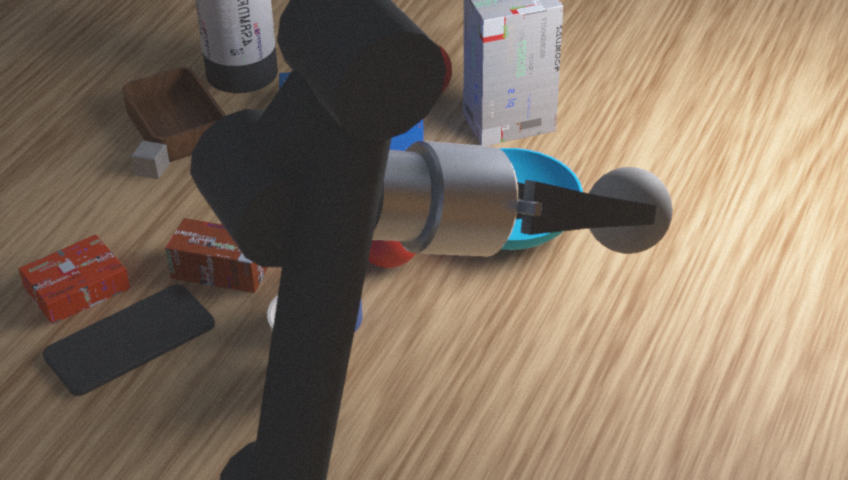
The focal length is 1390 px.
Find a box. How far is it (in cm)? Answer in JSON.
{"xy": [511, 67], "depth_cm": 152.4}
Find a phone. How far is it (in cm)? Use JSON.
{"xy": [128, 339], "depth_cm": 134.9}
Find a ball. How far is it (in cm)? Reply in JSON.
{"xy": [634, 191], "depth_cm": 103.3}
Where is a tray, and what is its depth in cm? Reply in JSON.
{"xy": [171, 109], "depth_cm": 164.4}
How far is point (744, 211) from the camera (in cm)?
149.1
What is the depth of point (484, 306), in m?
1.387
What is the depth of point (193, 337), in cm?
135.6
